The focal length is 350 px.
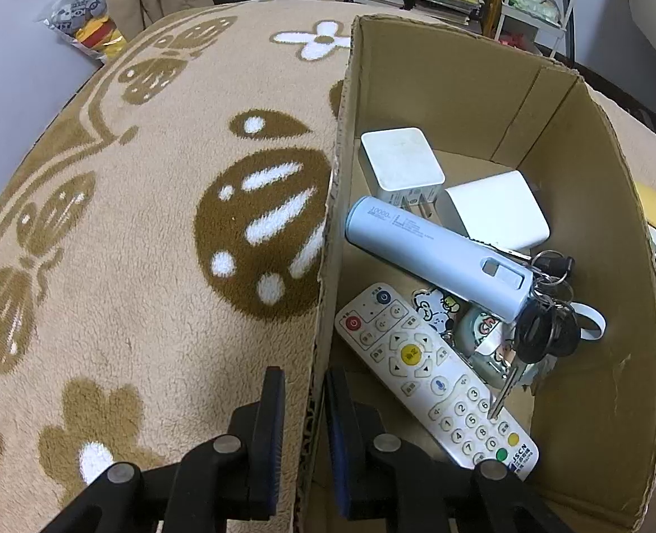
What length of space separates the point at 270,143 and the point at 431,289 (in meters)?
0.16

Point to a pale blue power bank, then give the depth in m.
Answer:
(436,258), 0.175 m

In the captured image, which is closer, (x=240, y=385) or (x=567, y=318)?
(x=567, y=318)

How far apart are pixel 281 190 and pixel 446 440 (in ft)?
0.61

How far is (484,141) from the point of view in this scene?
22.8cm

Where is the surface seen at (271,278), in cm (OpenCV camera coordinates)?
(-3.4, 0.7, 21.0)

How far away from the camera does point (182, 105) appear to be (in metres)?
0.28

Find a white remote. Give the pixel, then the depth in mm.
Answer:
(430, 371), 173 mm

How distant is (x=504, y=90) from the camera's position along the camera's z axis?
0.18 metres

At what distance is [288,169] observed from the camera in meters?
0.24

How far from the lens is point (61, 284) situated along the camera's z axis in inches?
8.34

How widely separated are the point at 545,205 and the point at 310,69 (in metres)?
0.23

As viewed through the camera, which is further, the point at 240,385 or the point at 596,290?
the point at 240,385

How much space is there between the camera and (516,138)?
215 mm

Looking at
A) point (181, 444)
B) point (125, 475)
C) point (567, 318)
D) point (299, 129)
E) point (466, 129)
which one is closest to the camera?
point (125, 475)

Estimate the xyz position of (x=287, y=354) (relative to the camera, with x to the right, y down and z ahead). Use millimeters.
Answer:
(-23, 50, 193)

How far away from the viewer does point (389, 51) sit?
0.17 meters

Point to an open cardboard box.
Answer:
(336, 191)

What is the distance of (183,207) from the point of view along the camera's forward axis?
231mm

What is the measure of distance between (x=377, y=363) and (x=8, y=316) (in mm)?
305
